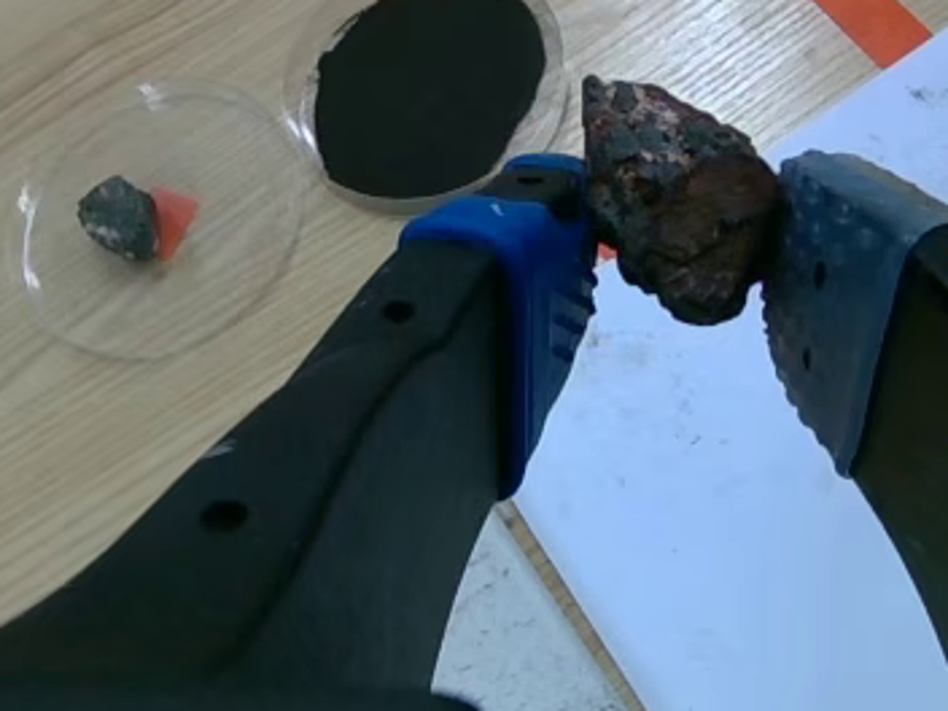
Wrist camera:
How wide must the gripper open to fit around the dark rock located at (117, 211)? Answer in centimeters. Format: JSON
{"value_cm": 2.5}
